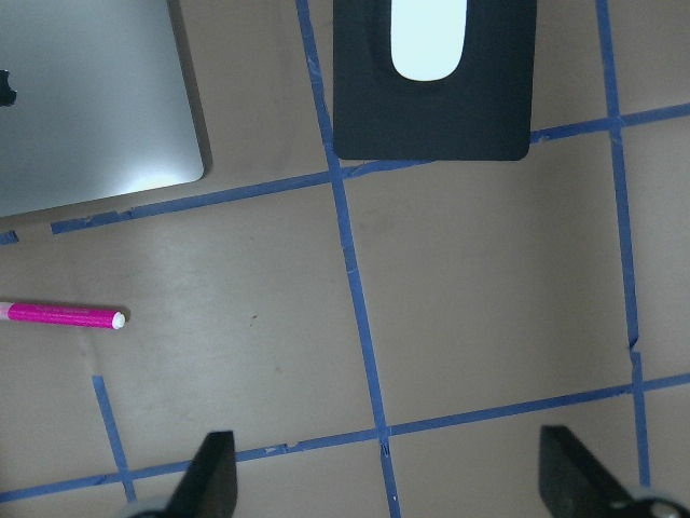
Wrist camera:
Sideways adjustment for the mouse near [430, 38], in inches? Roughly 2 in to the right.
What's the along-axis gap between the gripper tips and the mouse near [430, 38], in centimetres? Looks like 26 cm.
